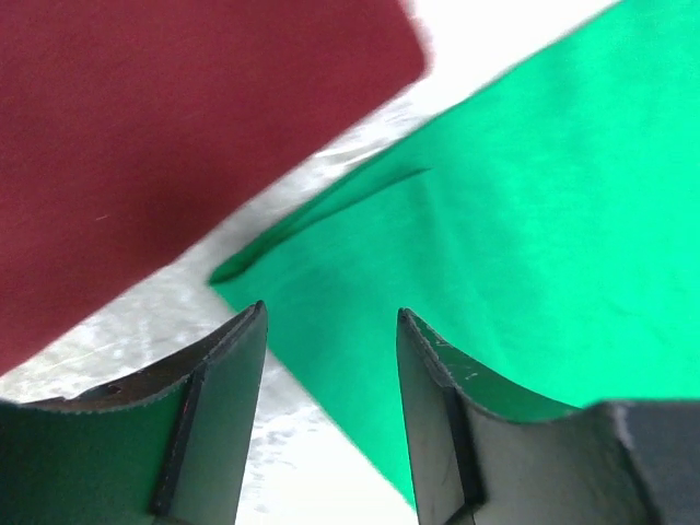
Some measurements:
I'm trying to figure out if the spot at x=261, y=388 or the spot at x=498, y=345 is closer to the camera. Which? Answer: spot at x=261, y=388
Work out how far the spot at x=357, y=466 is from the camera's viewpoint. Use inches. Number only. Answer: 10.5
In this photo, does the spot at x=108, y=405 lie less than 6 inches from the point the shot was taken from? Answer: Yep.
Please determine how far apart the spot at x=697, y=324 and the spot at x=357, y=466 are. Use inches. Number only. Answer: 11.6
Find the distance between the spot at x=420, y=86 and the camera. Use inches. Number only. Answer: 7.6
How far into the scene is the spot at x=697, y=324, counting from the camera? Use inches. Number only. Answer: 13.3
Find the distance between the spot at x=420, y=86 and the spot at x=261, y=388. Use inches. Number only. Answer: 6.5
